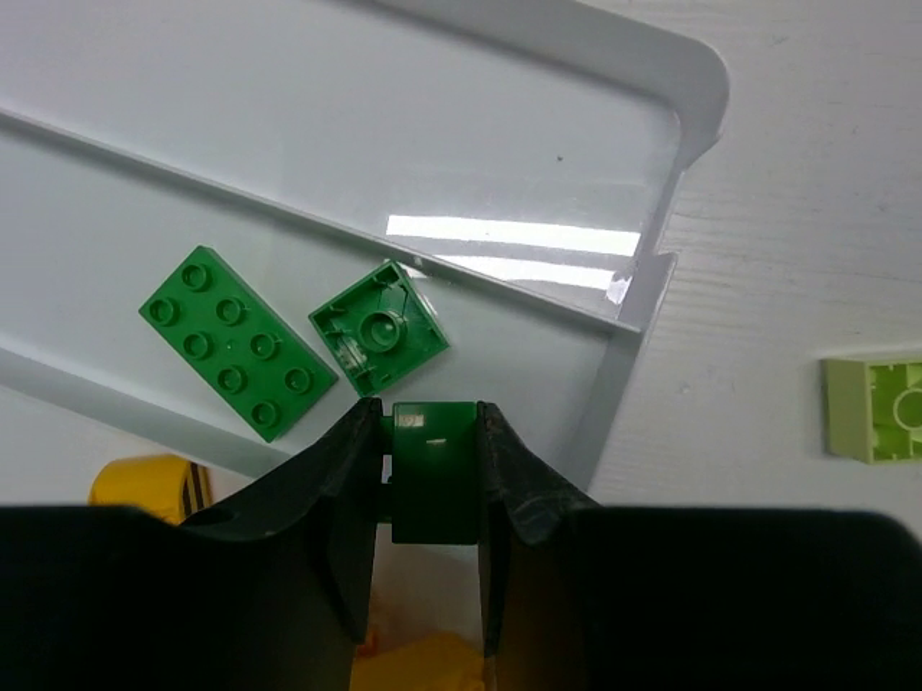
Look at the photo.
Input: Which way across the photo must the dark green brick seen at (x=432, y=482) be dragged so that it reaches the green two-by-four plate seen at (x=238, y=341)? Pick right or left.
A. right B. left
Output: B
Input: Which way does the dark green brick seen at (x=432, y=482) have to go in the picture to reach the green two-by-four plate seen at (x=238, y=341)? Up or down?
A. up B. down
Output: A
